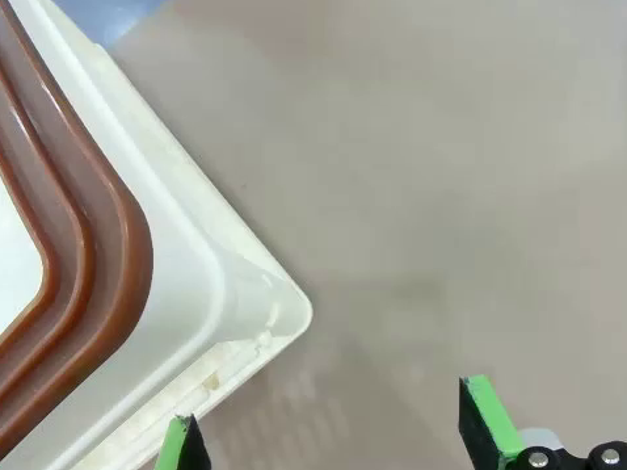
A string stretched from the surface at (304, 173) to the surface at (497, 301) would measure 12.7 cm.
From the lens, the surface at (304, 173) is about 26.0 cm away.
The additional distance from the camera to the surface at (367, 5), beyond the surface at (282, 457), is 4.1 cm.
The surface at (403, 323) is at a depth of 24.5 cm.
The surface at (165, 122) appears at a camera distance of 27.1 cm.
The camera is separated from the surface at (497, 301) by 24.4 cm.
